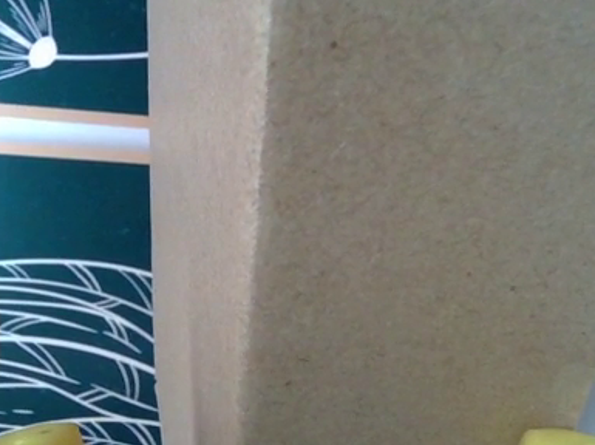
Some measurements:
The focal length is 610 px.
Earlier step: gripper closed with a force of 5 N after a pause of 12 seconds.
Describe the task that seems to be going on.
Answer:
The gripper seems to be reaching for or handling a cardboard object, though the exact task isn't clear.
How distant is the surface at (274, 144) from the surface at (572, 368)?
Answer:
57 mm
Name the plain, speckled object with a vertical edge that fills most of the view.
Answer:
a piece of cardboard, likely a box
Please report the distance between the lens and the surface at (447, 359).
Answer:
82 mm
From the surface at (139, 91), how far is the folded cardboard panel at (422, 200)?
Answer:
518 mm
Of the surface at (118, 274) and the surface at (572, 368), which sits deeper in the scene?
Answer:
the surface at (118, 274)
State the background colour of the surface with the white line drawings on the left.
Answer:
The surface behind the white line drawings is dark green.
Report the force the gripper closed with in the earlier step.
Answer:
5 N
